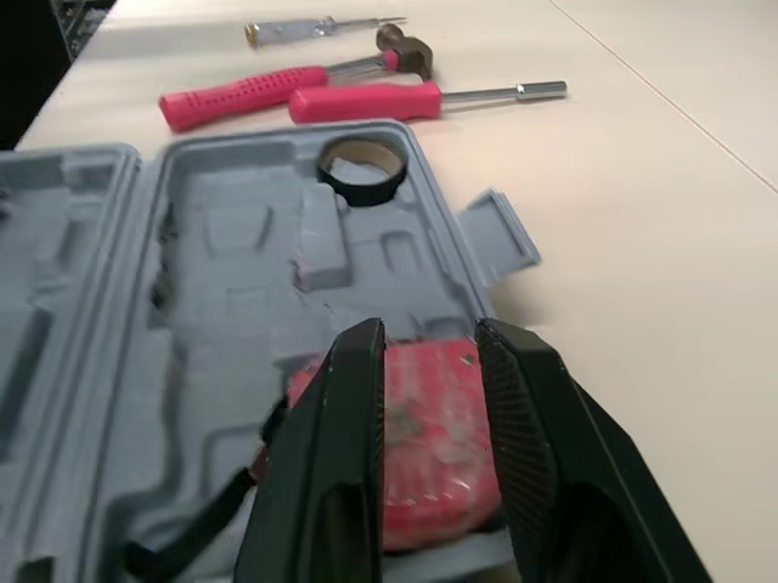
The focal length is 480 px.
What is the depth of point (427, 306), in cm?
17.7
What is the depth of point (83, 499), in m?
0.126
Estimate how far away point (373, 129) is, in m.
0.243
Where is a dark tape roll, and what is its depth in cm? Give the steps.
Location: (360, 151)
Opposite edges: (316, 169), (406, 174)
Apparent span = √((406 - 316)² + (174 - 169)²) = 90 px
Actual span ≈ 4.2 cm
Depth = focal length × actual span / apparent span = 480 × 4.2 / 90 = 22.4 cm
